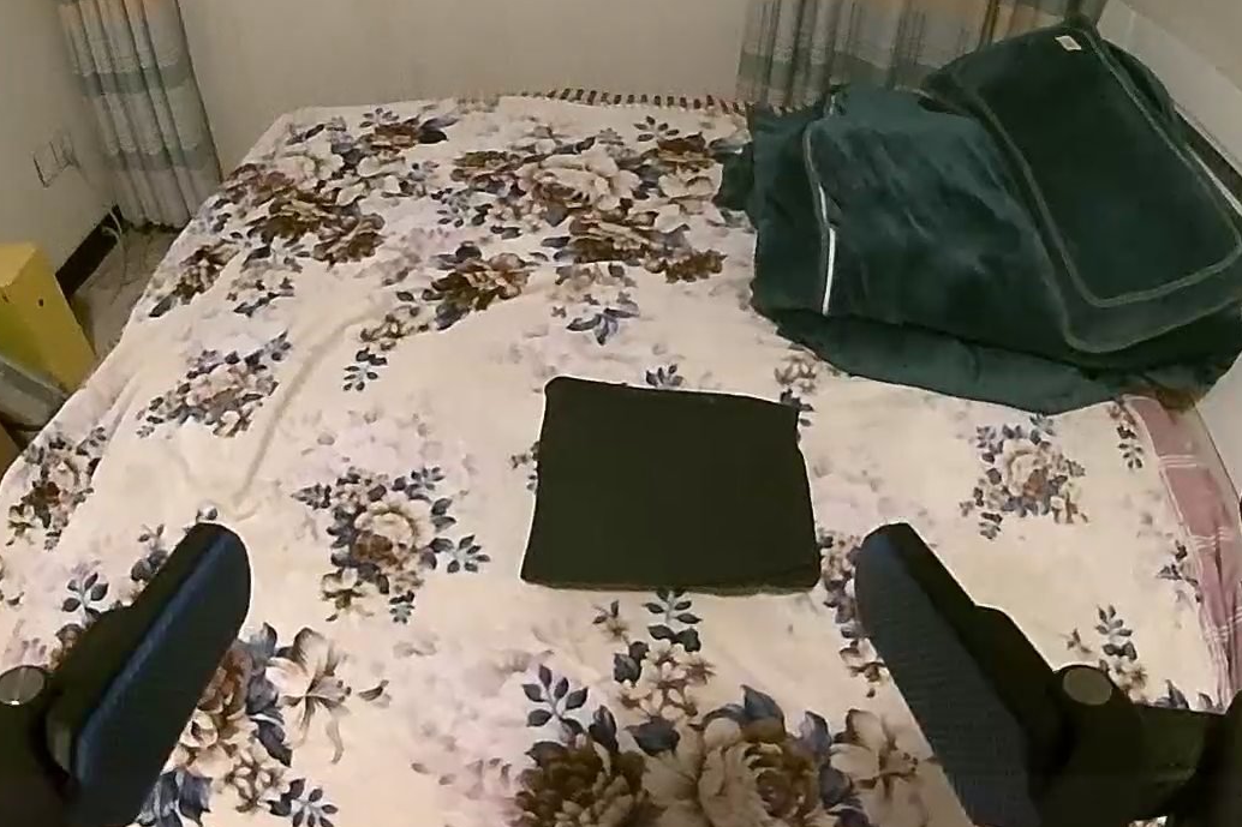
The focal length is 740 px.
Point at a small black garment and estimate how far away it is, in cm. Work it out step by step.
Pixel: (674, 486)
Opposite edges: (536, 480), (812, 509)
Span in pixels = √((812 − 536)² + (509 − 480)²) = 278 px
Real span ≈ 32.4 cm
Depth = focal length × real span / span in pixels = 740 × 32.4 / 278 = 86.2 cm
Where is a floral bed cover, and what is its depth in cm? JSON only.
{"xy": [424, 676], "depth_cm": 65.7}
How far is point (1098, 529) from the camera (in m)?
0.720
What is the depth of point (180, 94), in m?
1.754
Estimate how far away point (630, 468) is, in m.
0.843
